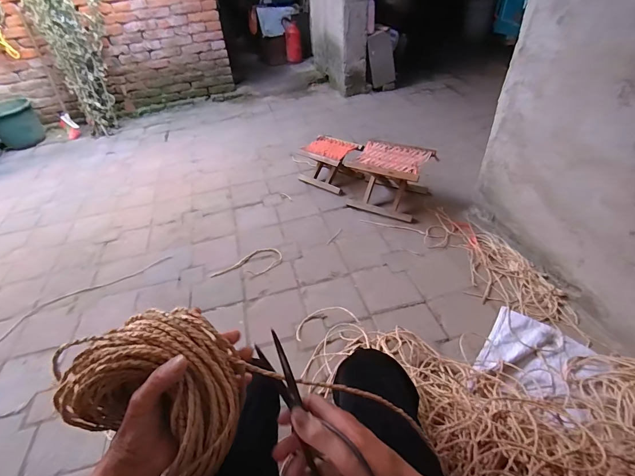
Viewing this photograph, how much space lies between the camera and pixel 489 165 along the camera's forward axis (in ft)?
4.470

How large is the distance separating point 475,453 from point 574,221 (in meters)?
0.768

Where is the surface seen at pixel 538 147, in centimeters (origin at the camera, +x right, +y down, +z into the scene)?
(72.5, -29.8, 109.6)

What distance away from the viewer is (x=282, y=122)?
8.332 ft

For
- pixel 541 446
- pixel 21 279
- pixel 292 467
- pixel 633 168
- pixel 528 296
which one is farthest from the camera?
pixel 21 279

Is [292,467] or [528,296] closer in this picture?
[292,467]

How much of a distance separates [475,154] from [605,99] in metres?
1.133

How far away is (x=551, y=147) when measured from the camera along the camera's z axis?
41.04 inches

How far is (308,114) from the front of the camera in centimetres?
256.2

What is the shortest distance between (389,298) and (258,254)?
1.870 feet

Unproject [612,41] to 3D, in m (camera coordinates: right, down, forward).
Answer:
(0.724, -0.484, 0.828)

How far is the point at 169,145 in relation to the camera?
238.4cm

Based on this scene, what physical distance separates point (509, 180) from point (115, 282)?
1.623 meters

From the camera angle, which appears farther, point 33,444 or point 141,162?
point 141,162

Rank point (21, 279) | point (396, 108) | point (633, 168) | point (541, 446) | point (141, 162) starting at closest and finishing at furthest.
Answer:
point (541, 446) → point (633, 168) → point (21, 279) → point (141, 162) → point (396, 108)

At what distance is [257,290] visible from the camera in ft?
4.040

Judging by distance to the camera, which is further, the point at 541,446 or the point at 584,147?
the point at 584,147

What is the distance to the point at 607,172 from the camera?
0.907 metres

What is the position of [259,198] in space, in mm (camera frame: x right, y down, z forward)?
(-314, -209, 1724)

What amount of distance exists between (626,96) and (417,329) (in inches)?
32.05

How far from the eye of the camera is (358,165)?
4.844ft

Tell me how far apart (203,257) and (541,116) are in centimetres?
132.8

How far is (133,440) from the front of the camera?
0.953 ft
